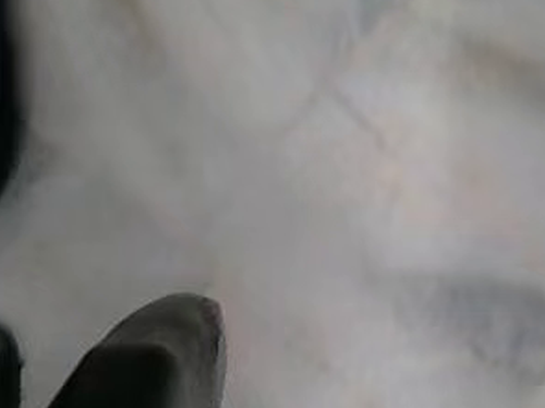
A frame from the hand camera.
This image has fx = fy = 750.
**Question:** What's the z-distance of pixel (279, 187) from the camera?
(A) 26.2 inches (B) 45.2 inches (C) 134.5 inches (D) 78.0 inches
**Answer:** (A)

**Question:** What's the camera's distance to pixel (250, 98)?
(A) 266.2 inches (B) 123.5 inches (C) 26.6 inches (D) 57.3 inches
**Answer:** (C)

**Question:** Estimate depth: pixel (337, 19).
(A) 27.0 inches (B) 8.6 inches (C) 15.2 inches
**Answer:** (A)

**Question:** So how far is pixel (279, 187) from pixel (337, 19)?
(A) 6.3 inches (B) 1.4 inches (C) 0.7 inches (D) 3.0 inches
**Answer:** (A)

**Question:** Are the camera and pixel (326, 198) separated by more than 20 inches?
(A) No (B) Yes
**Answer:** (B)

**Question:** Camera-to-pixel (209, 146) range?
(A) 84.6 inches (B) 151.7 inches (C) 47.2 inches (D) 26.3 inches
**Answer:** (D)

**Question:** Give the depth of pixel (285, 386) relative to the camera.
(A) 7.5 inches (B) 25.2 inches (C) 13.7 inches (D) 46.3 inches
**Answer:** (B)

